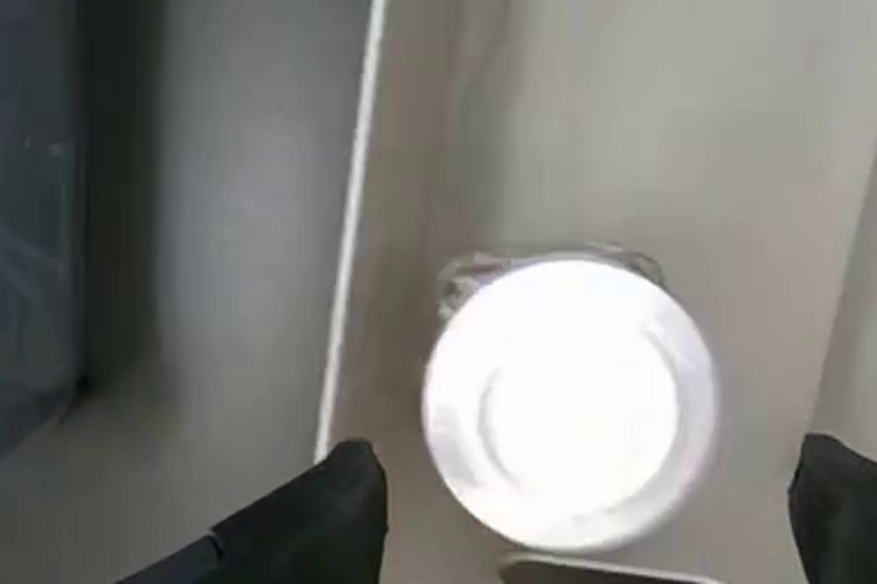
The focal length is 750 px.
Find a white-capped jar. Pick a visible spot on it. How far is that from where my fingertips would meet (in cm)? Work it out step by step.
Where the fingertips would meet: pixel (587, 479), depth ≈ 11.0 cm
White-capped jar: pixel (567, 396), depth ≈ 10.7 cm
Forward = object depth - fingertip depth = 10.7 - 11.0 = -0.3 cm
Right of the fingertips ≈ -0.3 cm
Down from the fingertips ≈ -1.2 cm
Distance = sqrt(forward^2 + right^2 + down^2) = sqrt((-0.3)^2 + (-0.3)^2 + (-1.2)^2) = 1.3 cm
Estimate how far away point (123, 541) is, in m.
0.220
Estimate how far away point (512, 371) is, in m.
0.107
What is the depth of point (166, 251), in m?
0.205
